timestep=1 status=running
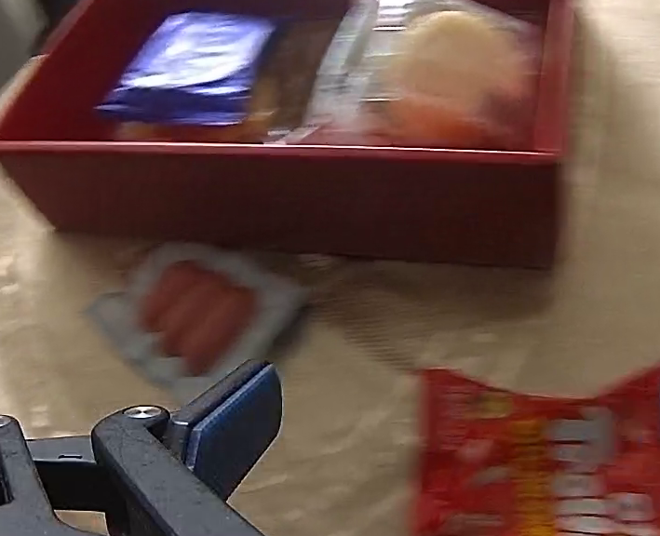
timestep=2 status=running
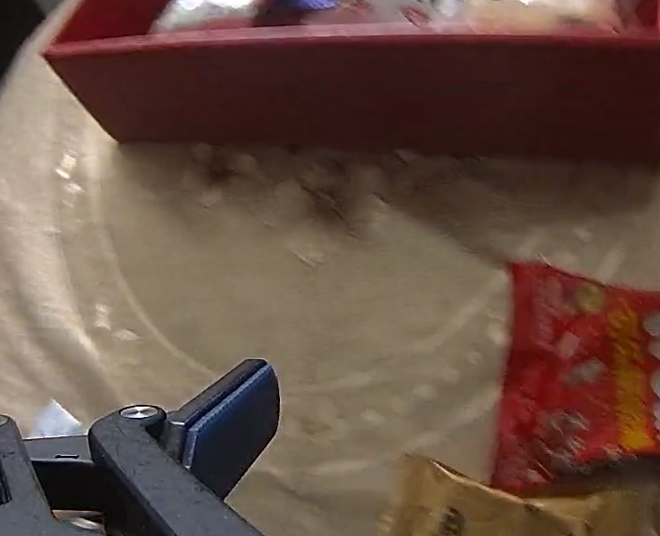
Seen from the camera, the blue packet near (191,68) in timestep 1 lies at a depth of 33.4 cm.
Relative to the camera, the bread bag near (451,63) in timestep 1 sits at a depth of 27.6 cm.
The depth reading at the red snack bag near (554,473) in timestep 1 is 21.7 cm.
